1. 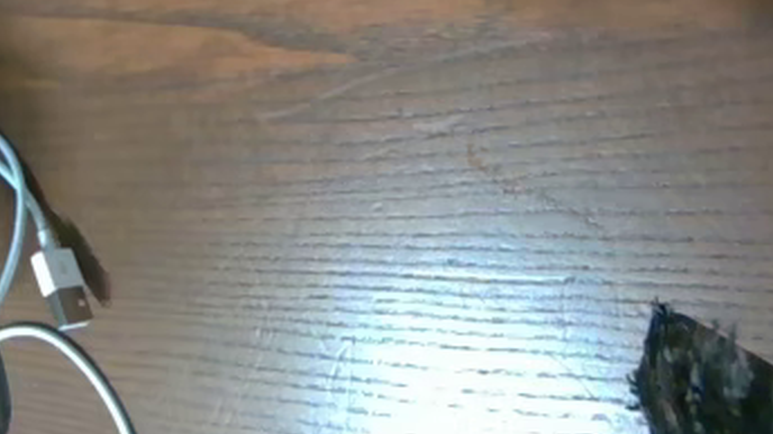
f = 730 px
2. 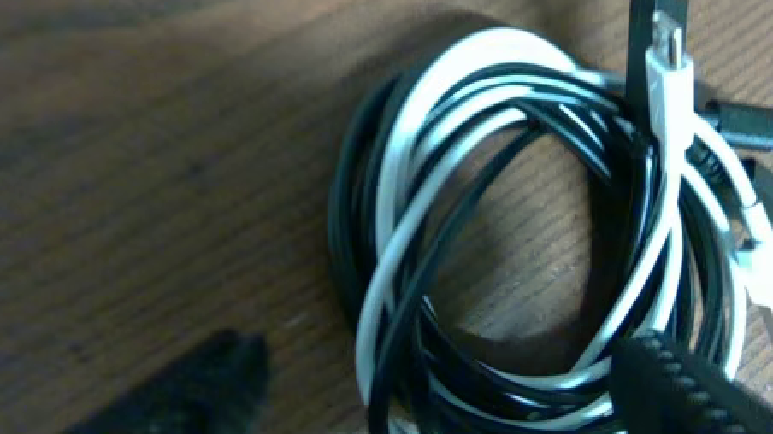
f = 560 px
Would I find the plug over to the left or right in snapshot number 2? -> Right
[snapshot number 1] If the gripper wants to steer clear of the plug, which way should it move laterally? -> Right
